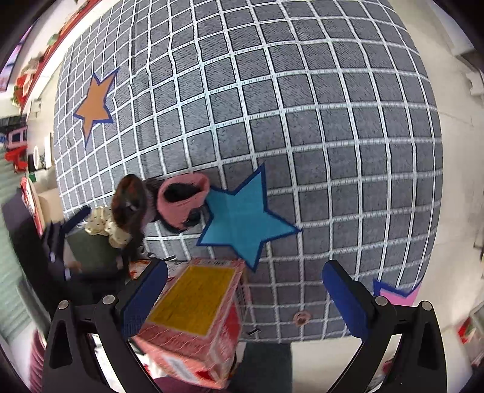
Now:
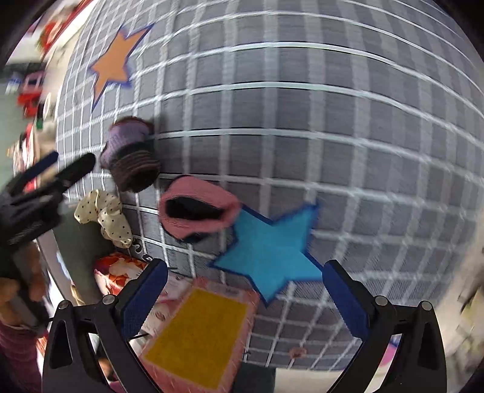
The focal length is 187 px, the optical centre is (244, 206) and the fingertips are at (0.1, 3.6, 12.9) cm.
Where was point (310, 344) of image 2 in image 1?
[309, 306]
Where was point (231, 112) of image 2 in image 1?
[185, 122]
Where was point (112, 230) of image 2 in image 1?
[118, 235]
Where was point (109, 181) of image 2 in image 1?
[109, 198]
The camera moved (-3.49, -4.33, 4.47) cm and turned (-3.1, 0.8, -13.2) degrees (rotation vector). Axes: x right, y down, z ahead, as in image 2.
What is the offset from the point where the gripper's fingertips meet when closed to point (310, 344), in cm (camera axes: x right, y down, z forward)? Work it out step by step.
In image 1: (309, 306)
Lens distortion: too large to triangulate
Depth by eye ≈ 20.2 cm
Right of the camera ≈ 9.5 cm
Down from the camera ≈ 19.9 cm
Offset = (right, down, depth) − fingertips = (9.5, 19.9, 20.2) − (0.1, 3.6, 12.9) = (9.4, 16.3, 7.3) cm
Between the fingers? no
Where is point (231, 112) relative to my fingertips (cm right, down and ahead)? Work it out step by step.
In image 1: (185, 122)
Lens distortion: too large to triangulate
Depth by eye ≈ 14.7 cm
Right of the camera ≈ -1.1 cm
Down from the camera ≈ -8.1 cm
Offset = (right, down, depth) − fingertips = (-1.1, -8.1, 14.7) − (0.1, 3.6, 12.9) = (-1.2, -11.7, 1.8) cm
Between the fingers? no
